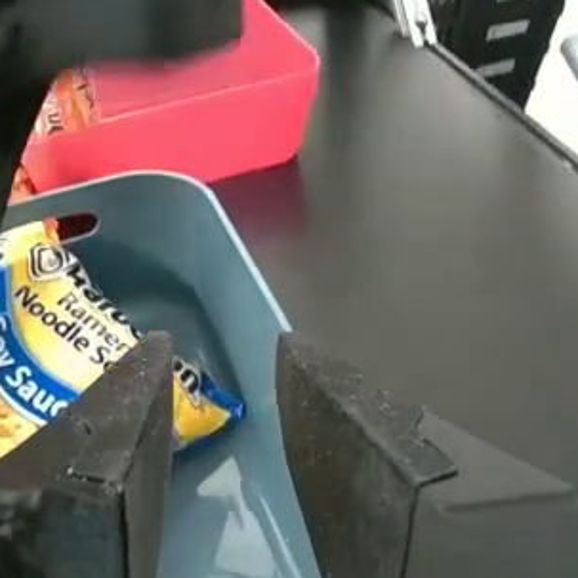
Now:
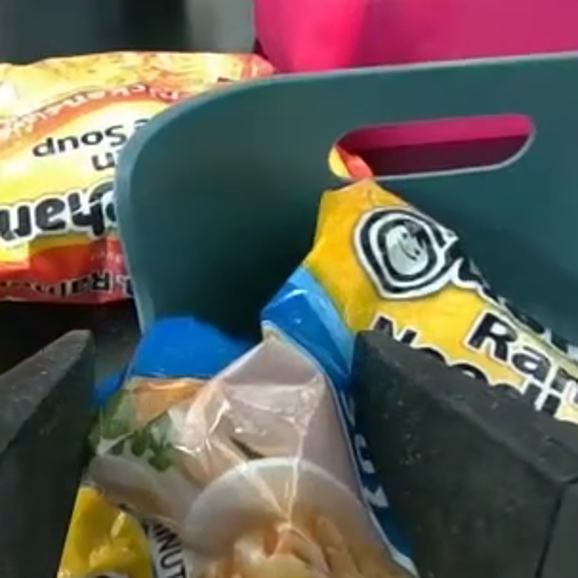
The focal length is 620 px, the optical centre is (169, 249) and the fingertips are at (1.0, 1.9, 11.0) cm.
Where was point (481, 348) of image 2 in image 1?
[61, 305]
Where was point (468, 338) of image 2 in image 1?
[57, 300]
